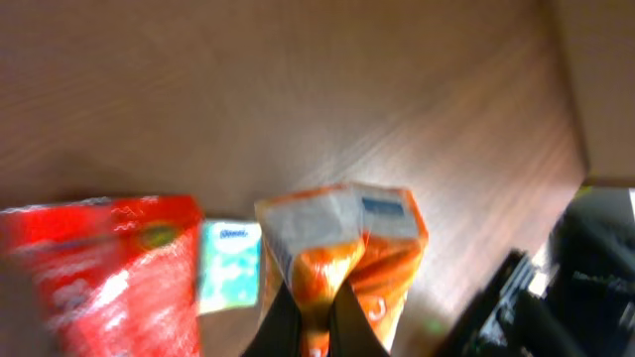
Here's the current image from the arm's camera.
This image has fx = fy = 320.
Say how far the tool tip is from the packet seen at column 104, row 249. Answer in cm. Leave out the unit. 21.2
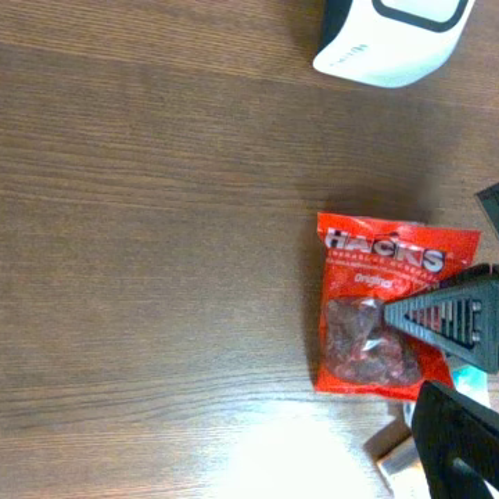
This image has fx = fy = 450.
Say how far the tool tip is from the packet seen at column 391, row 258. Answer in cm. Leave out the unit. 31.0
